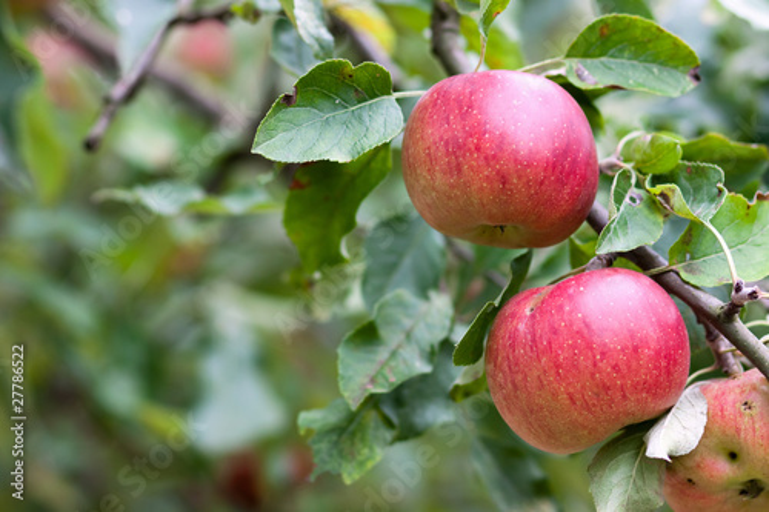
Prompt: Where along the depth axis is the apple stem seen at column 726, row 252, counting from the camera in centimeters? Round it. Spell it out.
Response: Forty-five centimetres.

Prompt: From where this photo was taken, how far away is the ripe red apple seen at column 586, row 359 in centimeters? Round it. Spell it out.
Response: Forty-four centimetres.

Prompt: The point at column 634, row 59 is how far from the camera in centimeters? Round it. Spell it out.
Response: Fifty centimetres.

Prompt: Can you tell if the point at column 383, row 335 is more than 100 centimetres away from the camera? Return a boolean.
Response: False

